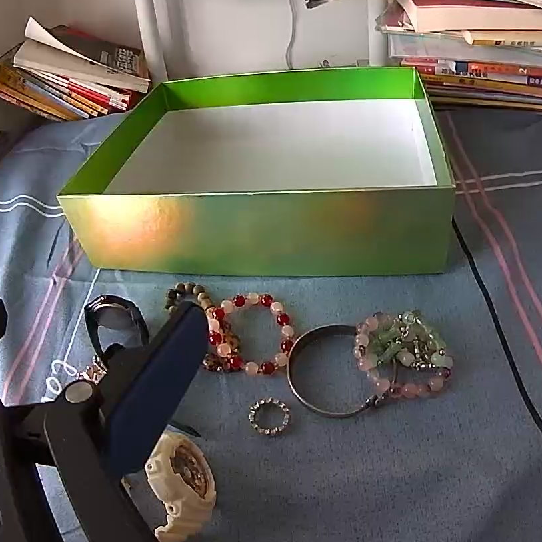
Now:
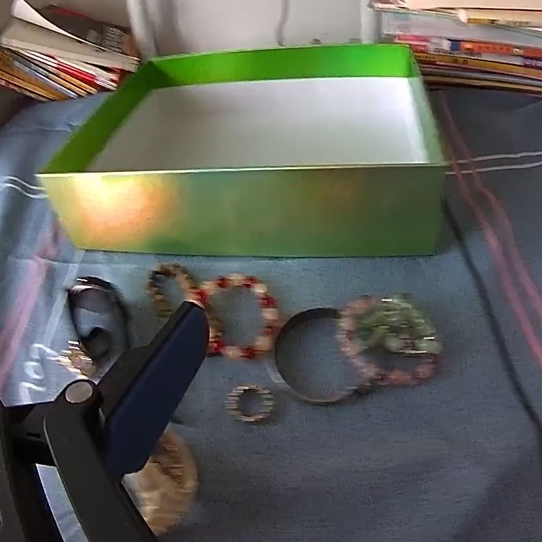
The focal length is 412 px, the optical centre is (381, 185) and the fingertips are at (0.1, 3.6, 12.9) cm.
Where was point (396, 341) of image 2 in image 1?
[408, 356]
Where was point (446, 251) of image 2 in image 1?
[455, 269]
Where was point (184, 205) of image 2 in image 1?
[199, 227]
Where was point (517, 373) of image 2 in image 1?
[525, 385]
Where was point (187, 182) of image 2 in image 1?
[202, 204]
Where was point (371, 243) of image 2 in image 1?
[382, 263]
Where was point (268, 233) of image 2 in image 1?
[283, 253]
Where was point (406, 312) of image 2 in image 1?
[417, 328]
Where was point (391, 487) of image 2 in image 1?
[404, 496]
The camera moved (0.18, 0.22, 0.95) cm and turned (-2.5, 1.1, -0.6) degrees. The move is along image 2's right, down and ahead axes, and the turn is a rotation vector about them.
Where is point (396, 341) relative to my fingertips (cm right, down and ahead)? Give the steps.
In image 1: (408, 356)
Lens distortion: too large to triangulate
Depth by eye: about 21.2 cm
Right of the camera: about 0.8 cm
Down from the camera: about 8.4 cm
Offset = (right, down, depth) - fingertips = (0.8, 8.4, 21.2) - (0.1, 3.6, 12.9) = (0.7, 4.8, 8.3) cm
Is that point where the fingertips would close? no
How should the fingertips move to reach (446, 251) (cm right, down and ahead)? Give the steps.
In image 1: (455, 269)
Lens distortion: small
Without the rotation = (455, 269) rotated by (2.5, -1.1, 0.6) degrees = (446, 251)
Shift in x = 446 - 446 = 0 px, too small to triangulate
Depth by eye: about 27.1 cm
Right of the camera = (x - centre x) * depth / focal length = (446 - 381) * 27.1 / 412 = 4.3 cm
Down from the camera = (y - centre y) * depth / focal length = (251 - 185) * 27.1 / 412 = 4.3 cm
Offset = (right, down, depth) - fingertips = (4.3, 4.3, 27.1) - (0.1, 3.6, 12.9) = (4.2, 0.7, 14.2) cm
Is that point where the fingertips would close? no
